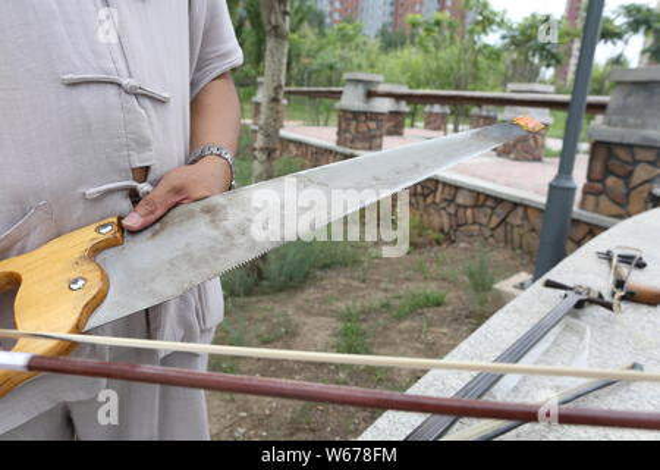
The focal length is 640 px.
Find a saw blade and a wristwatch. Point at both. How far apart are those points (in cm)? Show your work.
Saw blade: pixel (275, 215), depth ~ 82.2 cm
Wristwatch: pixel (214, 153), depth ~ 86.5 cm
Difference across the image ~ 12.0 cm
Depth difference = 86.5 - 82.2 = 4.3 cm
Distance = sqrt(difference across the image**2 + depth difference**2) = sqrt(12.0**2 + 4.3**2) = 12.7 cm
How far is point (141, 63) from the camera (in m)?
0.810
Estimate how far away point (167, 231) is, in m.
0.801
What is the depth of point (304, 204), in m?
0.836
